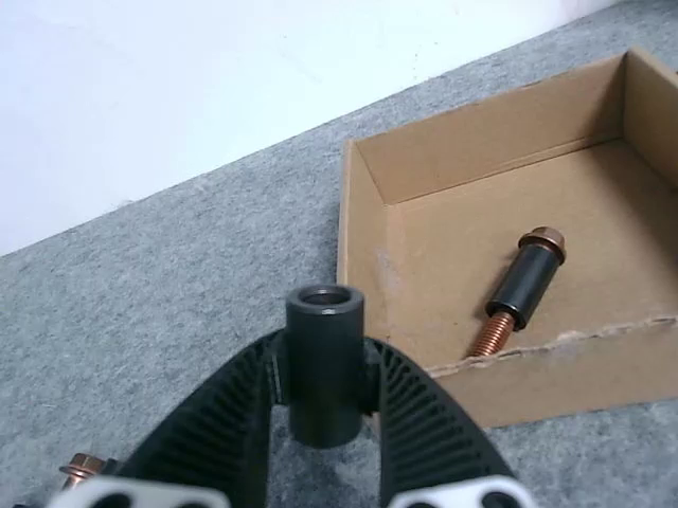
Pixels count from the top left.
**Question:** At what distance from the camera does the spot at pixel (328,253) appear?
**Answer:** It's roughly 28.1 cm from the lens.

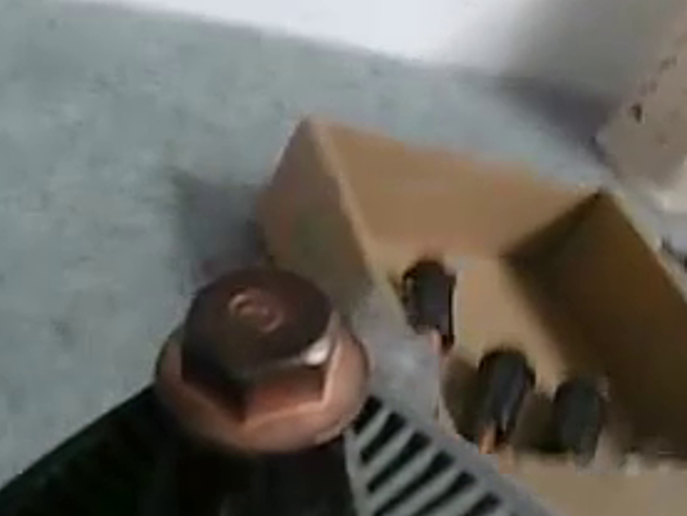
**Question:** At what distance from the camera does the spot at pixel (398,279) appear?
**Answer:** It's roughly 43.2 cm from the lens.

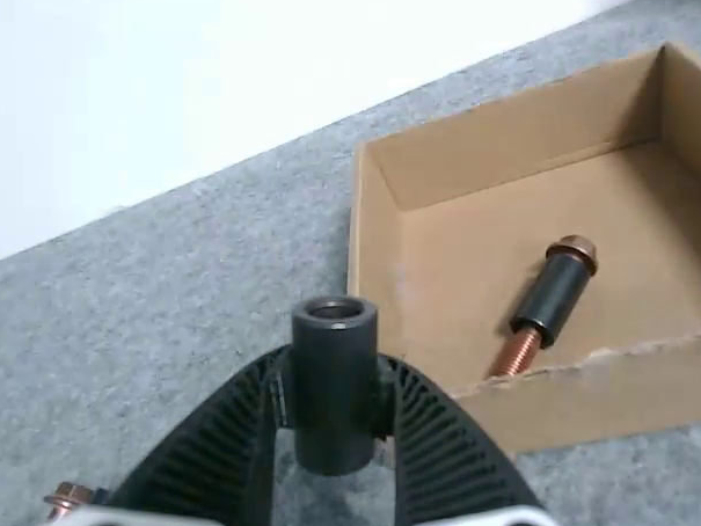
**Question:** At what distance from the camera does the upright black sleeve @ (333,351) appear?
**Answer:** It's roughly 11.1 cm from the lens.

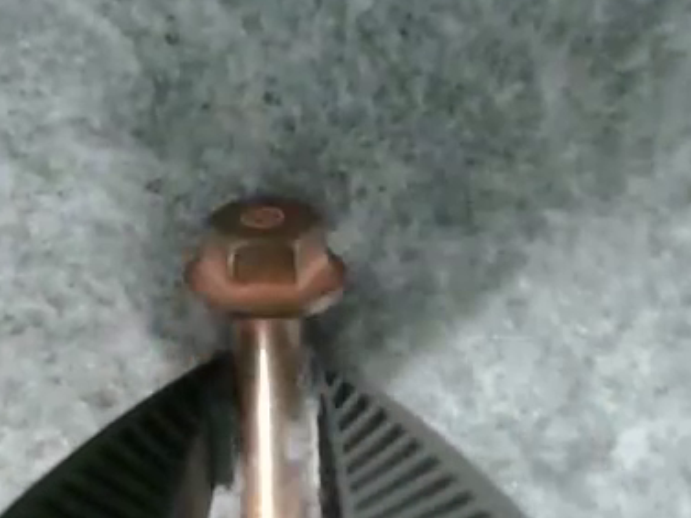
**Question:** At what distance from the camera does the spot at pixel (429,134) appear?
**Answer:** It's roughly 11.0 cm from the lens.

